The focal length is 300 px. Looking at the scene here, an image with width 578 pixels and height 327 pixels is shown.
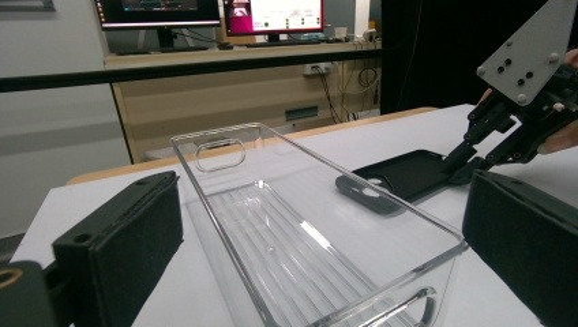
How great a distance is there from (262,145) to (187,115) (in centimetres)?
119.2

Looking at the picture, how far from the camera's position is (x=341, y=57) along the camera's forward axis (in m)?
1.311

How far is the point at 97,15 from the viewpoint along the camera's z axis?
1.428 meters

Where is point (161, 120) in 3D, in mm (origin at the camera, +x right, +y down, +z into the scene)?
(-597, -199, 1371)

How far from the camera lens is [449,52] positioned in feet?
4.757

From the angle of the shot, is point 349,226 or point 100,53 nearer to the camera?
point 349,226

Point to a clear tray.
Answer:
(321,232)

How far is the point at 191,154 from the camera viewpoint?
0.309 meters

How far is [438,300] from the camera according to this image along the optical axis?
0.438 feet

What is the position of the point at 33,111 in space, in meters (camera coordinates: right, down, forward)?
(-0.976, -0.199, 1.115)

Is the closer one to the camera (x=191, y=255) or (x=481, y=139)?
(x=191, y=255)

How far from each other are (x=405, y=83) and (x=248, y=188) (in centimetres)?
136.2

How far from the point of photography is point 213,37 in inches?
75.23

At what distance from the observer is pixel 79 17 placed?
3.559 ft

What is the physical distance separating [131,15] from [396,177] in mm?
1658

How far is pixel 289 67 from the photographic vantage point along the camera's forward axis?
1.561m

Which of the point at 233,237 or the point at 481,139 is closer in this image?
the point at 233,237

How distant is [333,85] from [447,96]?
23.61 inches
